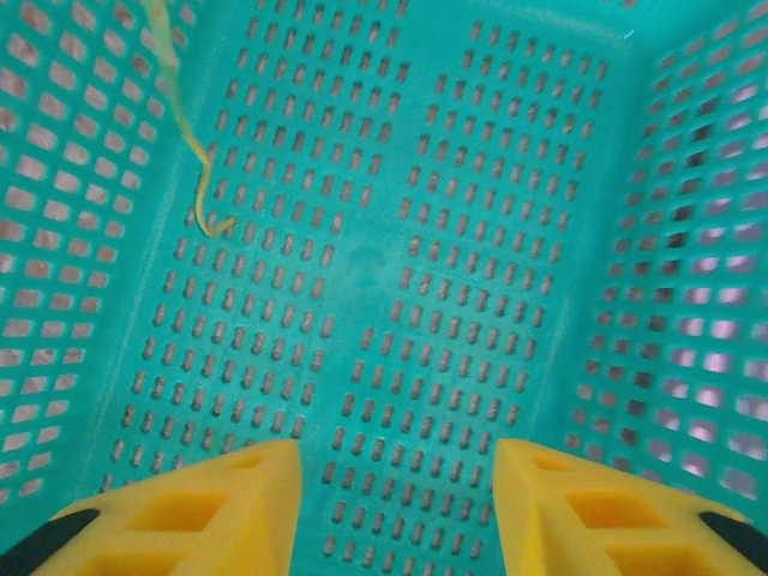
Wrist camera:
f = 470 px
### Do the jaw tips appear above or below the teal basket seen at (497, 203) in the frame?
In the frame, the jaw tips are below the teal basket seen at (497, 203).

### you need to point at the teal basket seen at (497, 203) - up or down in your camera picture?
Nudge it up.

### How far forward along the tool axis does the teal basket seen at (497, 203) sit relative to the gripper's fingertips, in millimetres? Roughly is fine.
Around 141mm to go.

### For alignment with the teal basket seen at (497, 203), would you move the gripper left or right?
Right, I think.

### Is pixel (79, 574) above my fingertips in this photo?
No.

